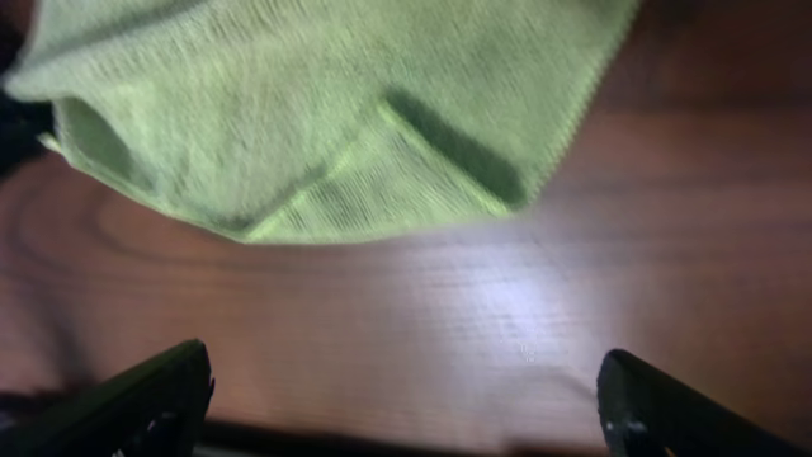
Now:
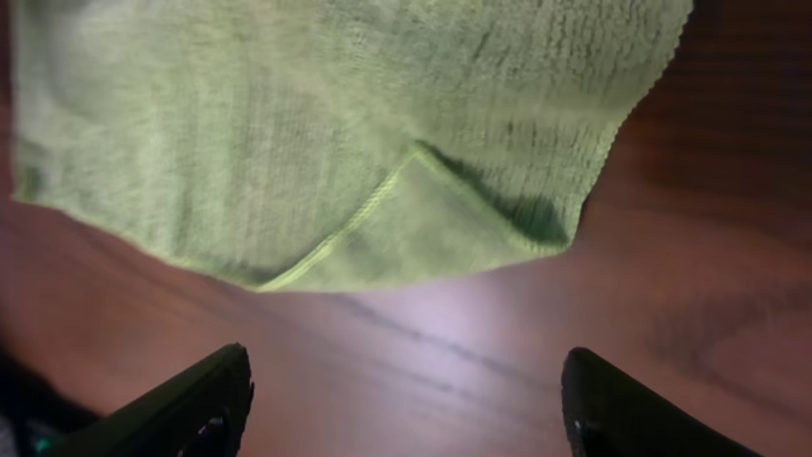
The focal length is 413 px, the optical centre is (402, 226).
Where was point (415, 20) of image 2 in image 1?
out of view
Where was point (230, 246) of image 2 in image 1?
[222, 199]
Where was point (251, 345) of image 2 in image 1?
[272, 287]
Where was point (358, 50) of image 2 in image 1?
out of view
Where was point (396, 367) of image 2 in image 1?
[391, 244]
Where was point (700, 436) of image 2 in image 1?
on the gripper
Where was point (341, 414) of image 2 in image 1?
[367, 318]
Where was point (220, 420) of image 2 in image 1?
on the gripper
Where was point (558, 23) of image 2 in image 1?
out of view
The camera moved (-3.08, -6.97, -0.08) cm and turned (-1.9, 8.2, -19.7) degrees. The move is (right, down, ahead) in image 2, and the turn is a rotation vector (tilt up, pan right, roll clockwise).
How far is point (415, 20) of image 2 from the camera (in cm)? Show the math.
Match in image 1: out of view, so can't triangulate
Depth by eye ≈ 14.9 cm
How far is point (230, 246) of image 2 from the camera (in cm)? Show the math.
Match in image 1: (222, 199)
Lens distortion: small
Corrected for the turn = (222, 199) rotated by (1.9, -8.2, 19.7) degrees = (171, 108)
Shift in y = 108 - 246 = -138 px
Pixels from centre = 108 - 226 = -118 px
Depth = (focal length * move down - pixels from centre * move ahead) / shift = (413 * (-6.97) - (-118) * (-0.08)) / (-138) = (-2878.61 - 9.44) / (-138) = -2888.05 / (-138) = 20.9 cm
